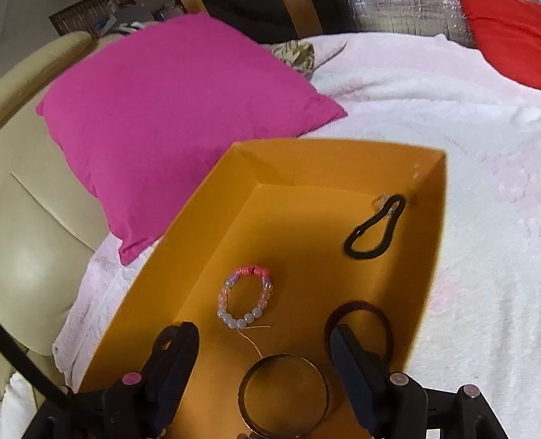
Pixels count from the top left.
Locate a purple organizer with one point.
not in the image
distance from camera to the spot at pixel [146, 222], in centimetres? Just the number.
29.9
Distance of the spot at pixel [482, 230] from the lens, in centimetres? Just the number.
16.9
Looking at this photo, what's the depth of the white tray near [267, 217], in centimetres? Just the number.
not visible
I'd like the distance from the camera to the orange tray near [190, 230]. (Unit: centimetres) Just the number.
23.0
